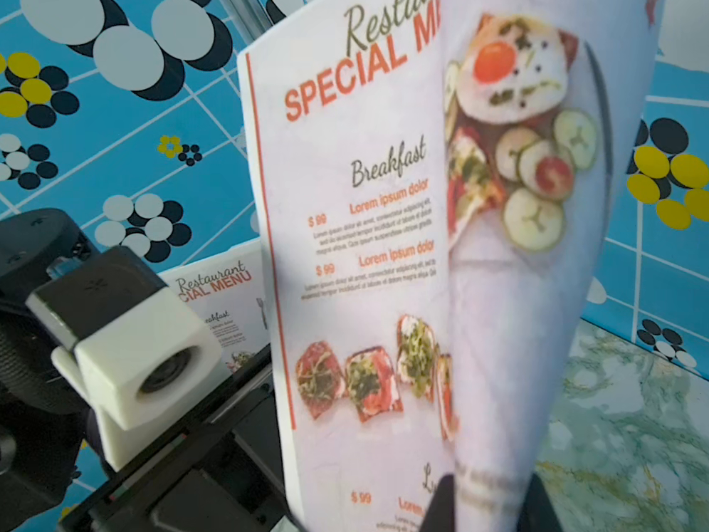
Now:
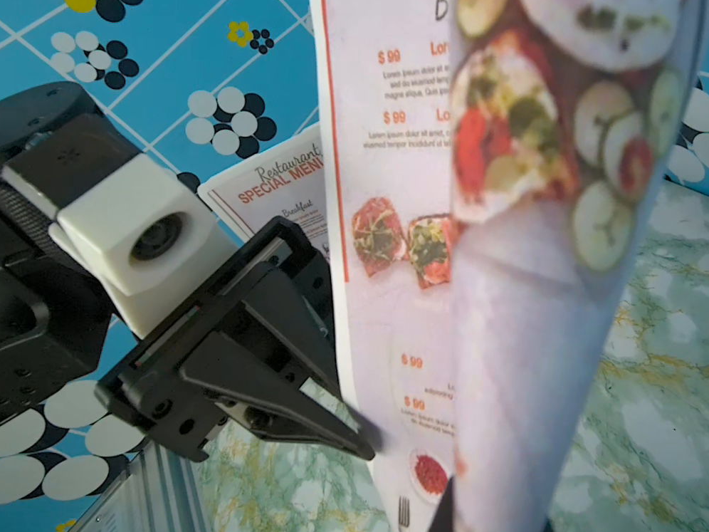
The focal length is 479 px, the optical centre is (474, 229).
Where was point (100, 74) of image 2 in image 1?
[14, 174]
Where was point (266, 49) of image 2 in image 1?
[193, 162]
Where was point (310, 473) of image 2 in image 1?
out of view
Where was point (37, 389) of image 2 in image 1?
moved
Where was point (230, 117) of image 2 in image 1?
[145, 221]
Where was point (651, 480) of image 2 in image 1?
out of view
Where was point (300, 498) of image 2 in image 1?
out of view
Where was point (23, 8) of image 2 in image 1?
out of view
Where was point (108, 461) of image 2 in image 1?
out of view
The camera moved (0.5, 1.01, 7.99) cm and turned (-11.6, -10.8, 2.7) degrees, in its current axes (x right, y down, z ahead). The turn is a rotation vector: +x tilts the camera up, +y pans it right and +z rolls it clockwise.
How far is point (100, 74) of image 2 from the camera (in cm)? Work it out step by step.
Same point in image 1: (14, 174)
Lens distortion: small, but non-square pixels can throw off triangulation
Depth by eye ≈ 58.7 cm
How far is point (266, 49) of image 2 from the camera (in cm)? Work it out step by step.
Same point in image 1: (193, 162)
Lens distortion: small, but non-square pixels can throw off triangulation
Depth by eye ≈ 69.1 cm
